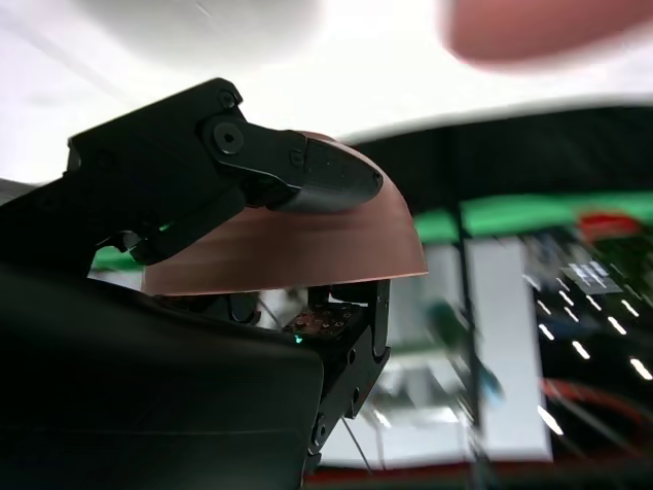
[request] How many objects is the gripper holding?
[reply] One
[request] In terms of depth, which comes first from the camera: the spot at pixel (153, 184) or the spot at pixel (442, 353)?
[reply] the spot at pixel (153, 184)
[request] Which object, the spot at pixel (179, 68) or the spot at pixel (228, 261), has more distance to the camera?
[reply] the spot at pixel (179, 68)
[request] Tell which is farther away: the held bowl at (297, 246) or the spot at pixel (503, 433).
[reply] the spot at pixel (503, 433)
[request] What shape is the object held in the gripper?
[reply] It is rounded like a bowl, with a curved side and a flat rim.
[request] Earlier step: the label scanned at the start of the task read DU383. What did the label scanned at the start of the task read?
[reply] DU383
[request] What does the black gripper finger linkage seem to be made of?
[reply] Black metal
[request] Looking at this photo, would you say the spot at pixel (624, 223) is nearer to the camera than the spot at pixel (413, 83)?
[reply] no
